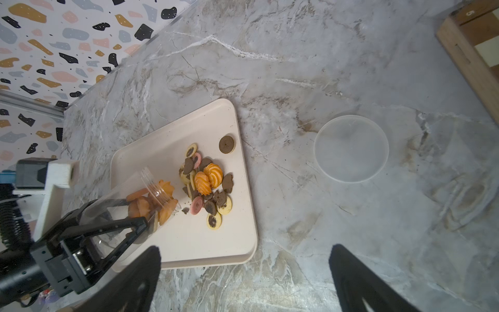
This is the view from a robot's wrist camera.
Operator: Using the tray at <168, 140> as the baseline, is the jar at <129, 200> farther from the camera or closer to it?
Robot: closer
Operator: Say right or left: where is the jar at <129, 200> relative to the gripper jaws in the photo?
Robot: left
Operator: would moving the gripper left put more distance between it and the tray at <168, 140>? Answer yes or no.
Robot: no
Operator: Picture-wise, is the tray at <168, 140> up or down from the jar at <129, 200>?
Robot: up
